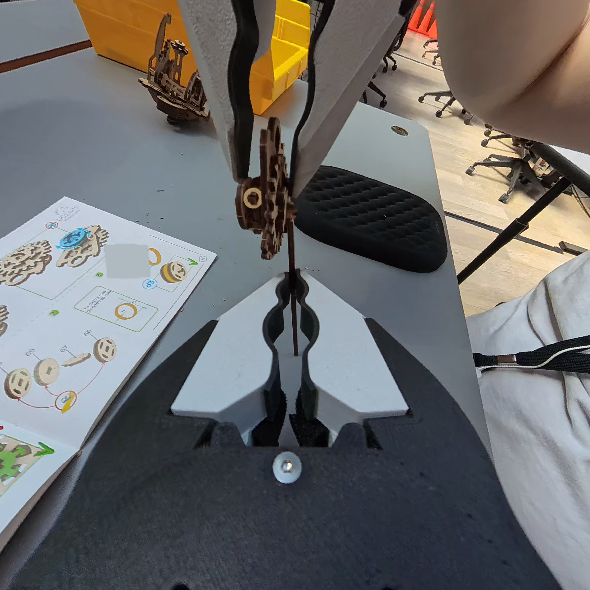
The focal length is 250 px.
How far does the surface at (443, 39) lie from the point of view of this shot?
0.220 meters

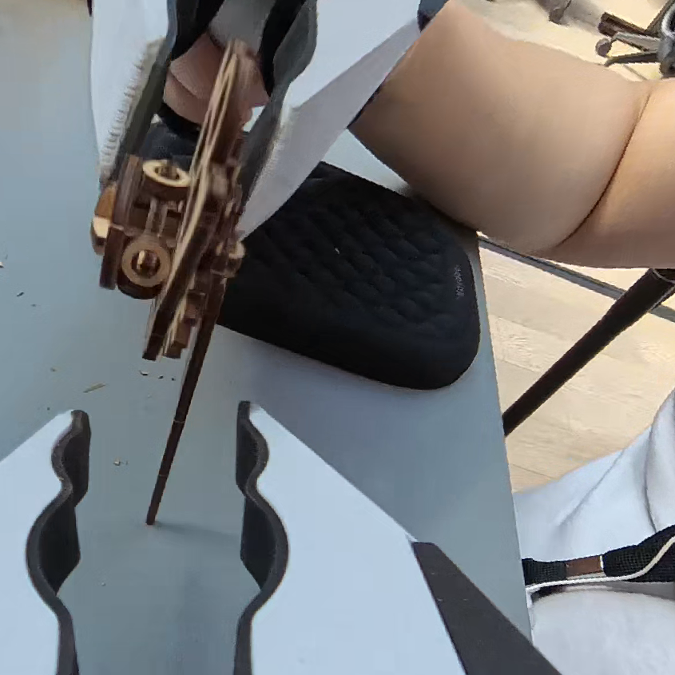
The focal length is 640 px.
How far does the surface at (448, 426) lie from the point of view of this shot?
0.303 meters

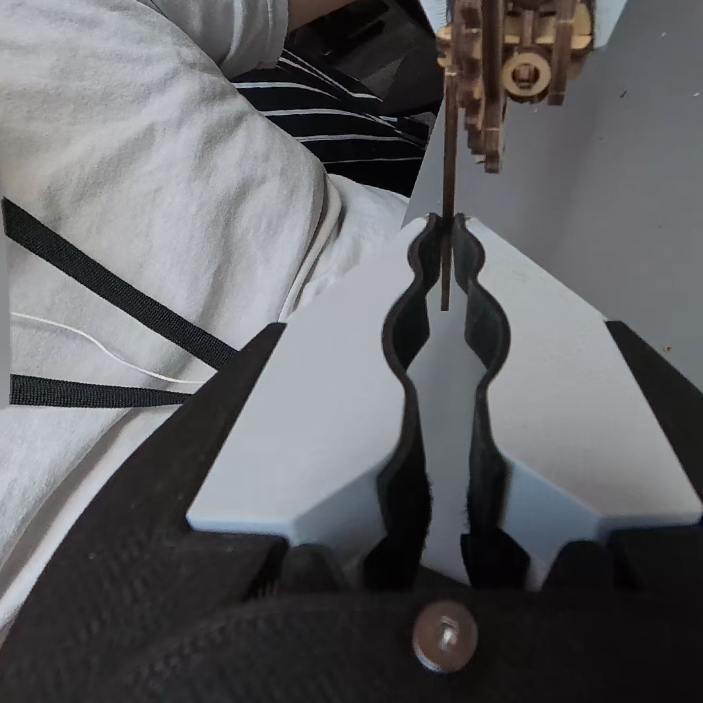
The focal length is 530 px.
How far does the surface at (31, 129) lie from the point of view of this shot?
0.297 meters

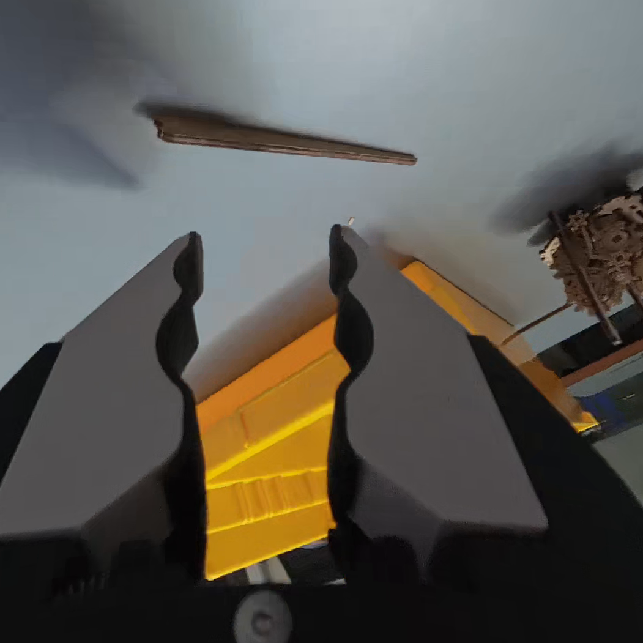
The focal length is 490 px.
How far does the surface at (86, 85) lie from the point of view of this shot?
0.111 meters

